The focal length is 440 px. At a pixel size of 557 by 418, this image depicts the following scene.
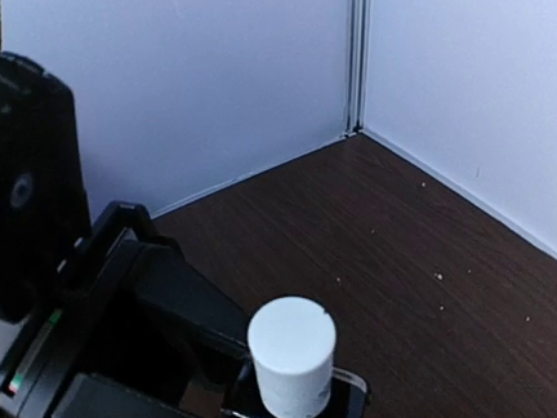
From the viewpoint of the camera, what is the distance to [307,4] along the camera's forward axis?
718mm

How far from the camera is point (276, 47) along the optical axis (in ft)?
2.40

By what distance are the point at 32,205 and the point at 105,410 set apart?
0.06 meters

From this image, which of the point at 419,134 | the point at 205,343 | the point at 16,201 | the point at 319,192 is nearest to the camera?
the point at 16,201

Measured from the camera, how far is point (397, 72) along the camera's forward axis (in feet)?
2.54

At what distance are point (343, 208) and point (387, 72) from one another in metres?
0.30

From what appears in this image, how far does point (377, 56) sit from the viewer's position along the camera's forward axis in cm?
79.9

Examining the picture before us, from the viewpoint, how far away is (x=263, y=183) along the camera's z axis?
759 mm

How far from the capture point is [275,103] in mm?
797

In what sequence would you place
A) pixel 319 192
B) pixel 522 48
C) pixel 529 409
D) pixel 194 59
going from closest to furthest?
1. pixel 529 409
2. pixel 522 48
3. pixel 194 59
4. pixel 319 192

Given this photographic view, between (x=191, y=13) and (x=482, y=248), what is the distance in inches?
22.38

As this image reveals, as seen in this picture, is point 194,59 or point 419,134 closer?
point 194,59

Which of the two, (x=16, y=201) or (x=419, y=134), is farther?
(x=419, y=134)

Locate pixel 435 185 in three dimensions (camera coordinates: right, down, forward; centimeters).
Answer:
(27.5, -4.3, 73.7)

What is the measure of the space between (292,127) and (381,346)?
487mm

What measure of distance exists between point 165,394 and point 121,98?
22.30 inches

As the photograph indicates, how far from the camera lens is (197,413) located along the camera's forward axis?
443mm

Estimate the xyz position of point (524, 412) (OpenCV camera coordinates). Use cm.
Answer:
(27.5, 23.2, 40.5)

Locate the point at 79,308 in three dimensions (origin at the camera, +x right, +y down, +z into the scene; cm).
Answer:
(-5.9, 2.9, 11.8)

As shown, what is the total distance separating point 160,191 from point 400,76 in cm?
48.5

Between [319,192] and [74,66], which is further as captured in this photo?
[319,192]

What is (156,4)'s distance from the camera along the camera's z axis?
0.58m

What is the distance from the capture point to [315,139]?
2.922 feet
